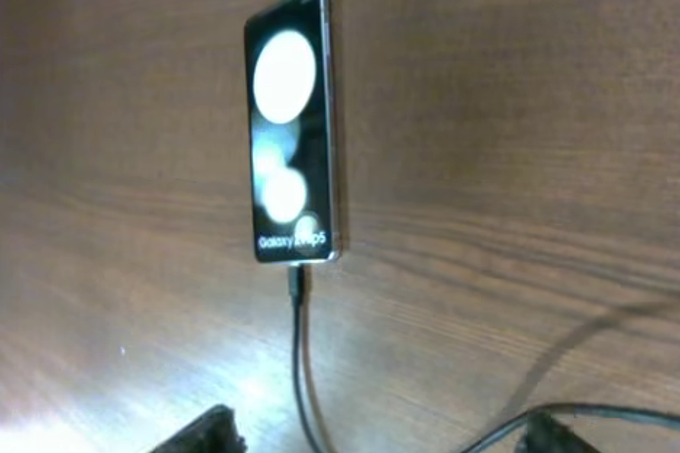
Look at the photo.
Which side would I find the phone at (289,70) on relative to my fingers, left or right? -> left
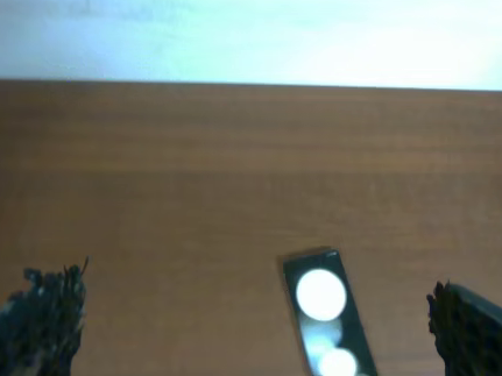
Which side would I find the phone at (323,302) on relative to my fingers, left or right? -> right
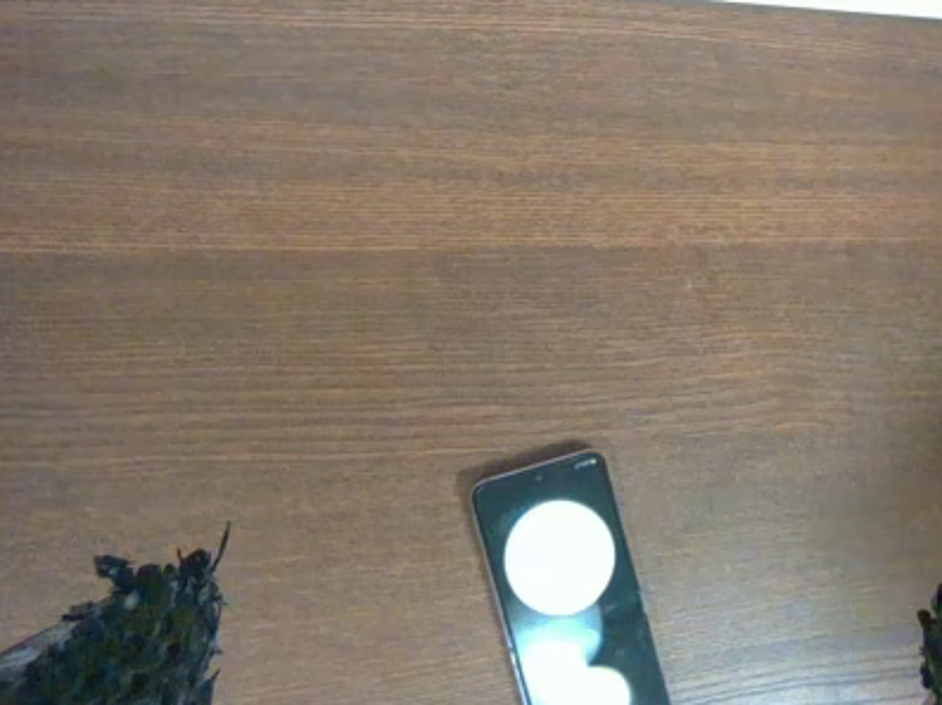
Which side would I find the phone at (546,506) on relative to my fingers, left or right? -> left
